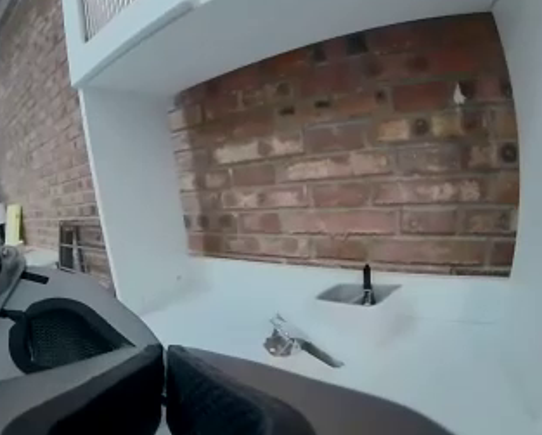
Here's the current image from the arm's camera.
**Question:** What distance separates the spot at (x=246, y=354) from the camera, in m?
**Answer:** ~0.409 metres

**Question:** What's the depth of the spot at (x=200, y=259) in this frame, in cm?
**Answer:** ~65.2 centimetres

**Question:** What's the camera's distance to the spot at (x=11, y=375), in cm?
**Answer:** ~6.3 centimetres

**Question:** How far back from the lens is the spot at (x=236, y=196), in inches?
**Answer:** ~26.4 inches

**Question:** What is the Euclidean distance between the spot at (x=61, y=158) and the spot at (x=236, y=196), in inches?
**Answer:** ~36.5 inches

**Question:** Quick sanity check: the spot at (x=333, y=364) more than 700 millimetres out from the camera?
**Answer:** Nope

